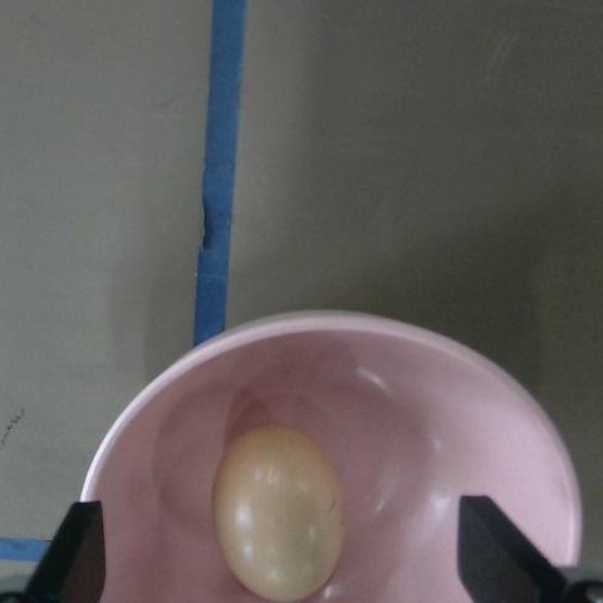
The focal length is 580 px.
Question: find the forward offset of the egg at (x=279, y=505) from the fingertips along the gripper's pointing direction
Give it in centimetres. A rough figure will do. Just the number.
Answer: 2

